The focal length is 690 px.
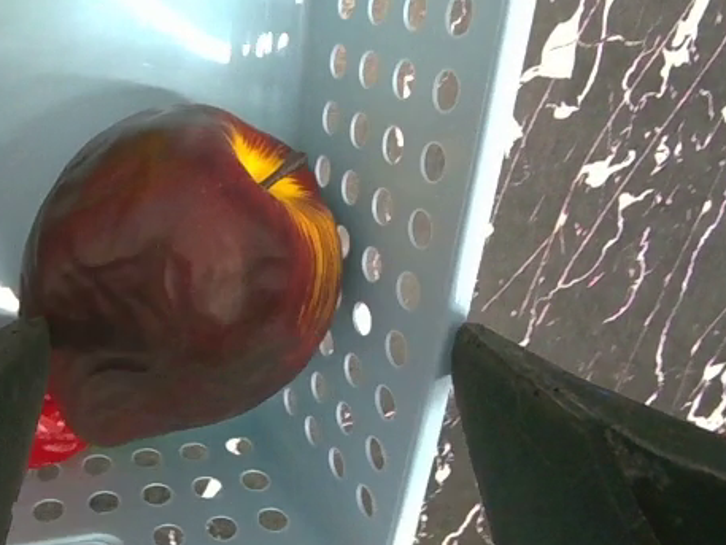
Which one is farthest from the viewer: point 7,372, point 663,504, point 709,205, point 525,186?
point 709,205

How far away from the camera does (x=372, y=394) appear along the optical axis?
0.168 m

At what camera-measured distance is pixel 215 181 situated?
0.462 feet

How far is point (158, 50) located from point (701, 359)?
26.3cm

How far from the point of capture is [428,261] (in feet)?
0.484

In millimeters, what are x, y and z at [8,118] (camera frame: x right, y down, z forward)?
(-93, -41, 168)

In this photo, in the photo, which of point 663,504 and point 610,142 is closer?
point 663,504

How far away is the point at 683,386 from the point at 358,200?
0.218 m

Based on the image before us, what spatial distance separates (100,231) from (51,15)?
6.7 centimetres

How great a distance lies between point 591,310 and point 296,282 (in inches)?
6.63

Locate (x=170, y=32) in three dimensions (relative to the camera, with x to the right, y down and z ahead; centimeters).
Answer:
(-5.1, -6.4, 17.6)

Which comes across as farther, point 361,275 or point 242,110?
point 242,110

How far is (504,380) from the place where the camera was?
0.404 ft

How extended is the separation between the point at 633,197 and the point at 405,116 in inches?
5.78

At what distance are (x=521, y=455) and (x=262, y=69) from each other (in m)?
0.127

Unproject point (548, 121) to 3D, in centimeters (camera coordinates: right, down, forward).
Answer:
(6.1, -5.1, 24.1)

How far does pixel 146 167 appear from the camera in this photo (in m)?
0.139

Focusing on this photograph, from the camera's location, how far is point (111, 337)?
0.141 m

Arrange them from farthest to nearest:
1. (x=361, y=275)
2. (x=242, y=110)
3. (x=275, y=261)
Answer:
(x=242, y=110)
(x=361, y=275)
(x=275, y=261)

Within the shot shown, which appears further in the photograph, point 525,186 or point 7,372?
point 525,186

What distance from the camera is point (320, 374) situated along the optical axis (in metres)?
0.189

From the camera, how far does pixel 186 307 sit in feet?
0.450

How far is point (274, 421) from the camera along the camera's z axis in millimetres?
213
